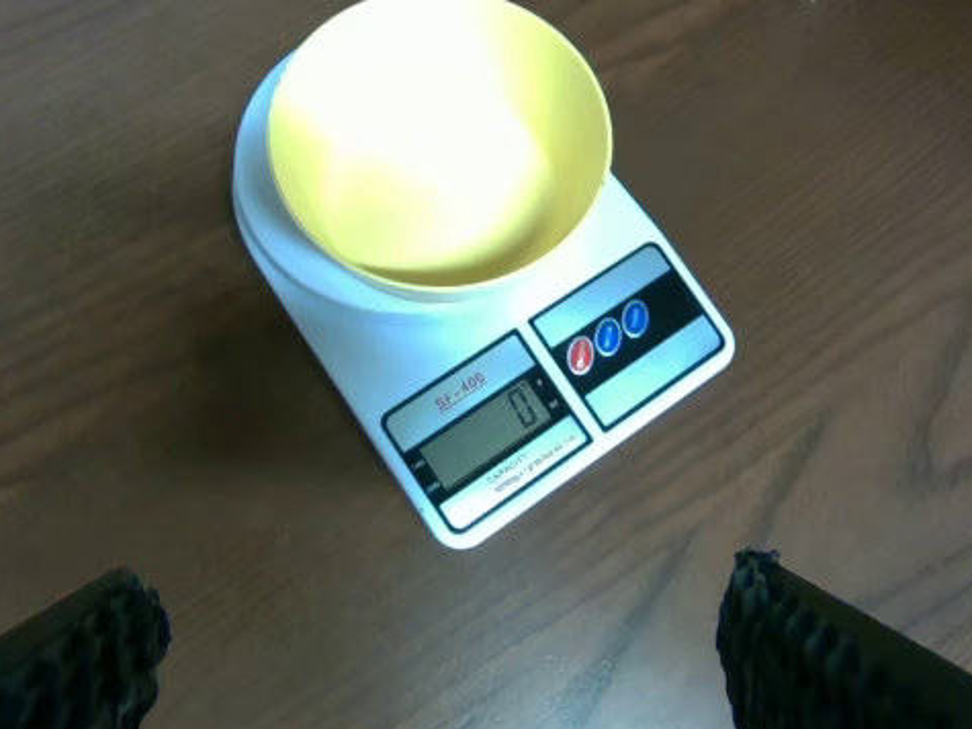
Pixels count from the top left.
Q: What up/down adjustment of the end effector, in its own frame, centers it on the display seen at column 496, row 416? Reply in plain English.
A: For the arm to point straight at the display seen at column 496, row 416, its up/down shift in the tool frame is 6.2 centimeters down.
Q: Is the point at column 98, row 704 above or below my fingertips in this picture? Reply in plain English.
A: In the picture, the point at column 98, row 704 is below the fingertips.
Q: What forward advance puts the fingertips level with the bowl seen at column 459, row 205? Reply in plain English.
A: Counting only the direction the gripper points, the bowl seen at column 459, row 205 is ahead of the jaw tips by 19.9 centimeters.
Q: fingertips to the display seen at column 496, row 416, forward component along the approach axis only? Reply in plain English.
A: In the gripper's forward direction, the gap from the tips to the display seen at column 496, row 416 measures 16.1 centimeters.
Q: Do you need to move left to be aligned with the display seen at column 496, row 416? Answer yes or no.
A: No
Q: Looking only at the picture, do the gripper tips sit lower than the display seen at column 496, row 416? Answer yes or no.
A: Yes.
